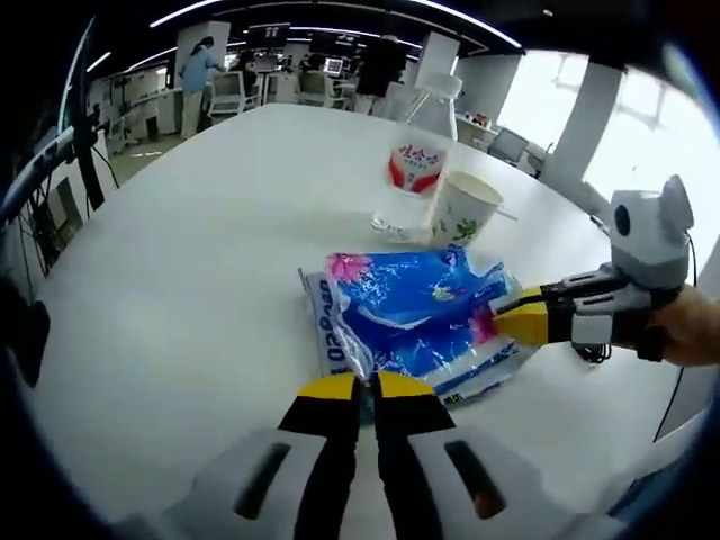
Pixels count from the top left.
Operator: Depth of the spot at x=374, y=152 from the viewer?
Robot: 44.9 cm
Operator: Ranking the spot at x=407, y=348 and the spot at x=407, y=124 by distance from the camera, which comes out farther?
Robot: the spot at x=407, y=124
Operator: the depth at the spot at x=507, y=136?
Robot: 227.9 cm
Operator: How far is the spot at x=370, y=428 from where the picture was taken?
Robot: 12.1 cm
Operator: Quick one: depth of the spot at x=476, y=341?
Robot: 15.5 cm
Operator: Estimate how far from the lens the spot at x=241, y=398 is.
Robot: 11.4 cm
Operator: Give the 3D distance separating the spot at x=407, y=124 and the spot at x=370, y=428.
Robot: 22.3 cm
